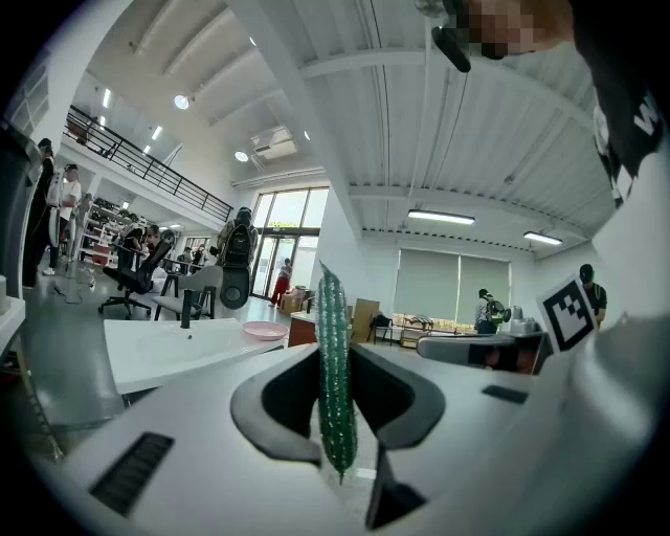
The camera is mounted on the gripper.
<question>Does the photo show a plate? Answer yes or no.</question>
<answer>Yes</answer>
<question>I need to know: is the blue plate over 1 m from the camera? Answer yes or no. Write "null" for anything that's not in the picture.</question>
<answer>null</answer>
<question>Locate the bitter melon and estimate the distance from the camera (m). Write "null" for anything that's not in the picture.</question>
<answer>x=335, y=374, 0.09 m</answer>
